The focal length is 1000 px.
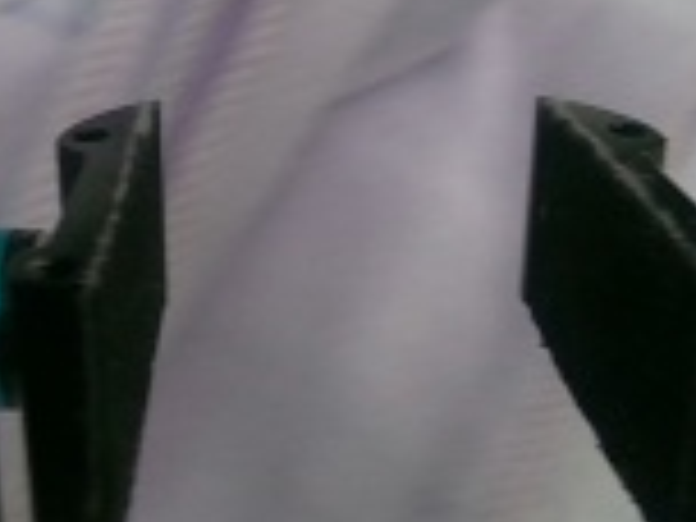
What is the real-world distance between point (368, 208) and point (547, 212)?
0.264 feet

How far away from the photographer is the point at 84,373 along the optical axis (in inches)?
2.77

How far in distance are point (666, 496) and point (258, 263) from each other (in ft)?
0.344

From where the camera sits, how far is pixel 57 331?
0.070 meters

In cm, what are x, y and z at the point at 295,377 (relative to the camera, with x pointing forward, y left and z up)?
(16.6, 0.9, -1.9)

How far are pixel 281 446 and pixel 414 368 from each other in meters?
0.025

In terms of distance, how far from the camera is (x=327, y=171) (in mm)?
180

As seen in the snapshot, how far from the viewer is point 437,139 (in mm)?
182

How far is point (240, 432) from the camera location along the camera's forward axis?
16.2cm

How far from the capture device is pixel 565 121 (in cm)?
9.8

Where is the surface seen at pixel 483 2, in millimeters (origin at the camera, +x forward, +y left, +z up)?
(192, -26, 50)

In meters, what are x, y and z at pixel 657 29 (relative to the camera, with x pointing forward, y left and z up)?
(0.206, -0.062, 0.047)

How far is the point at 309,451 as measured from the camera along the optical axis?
0.161m

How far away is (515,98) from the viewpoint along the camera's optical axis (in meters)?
0.188

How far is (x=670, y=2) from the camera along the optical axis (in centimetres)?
21.0
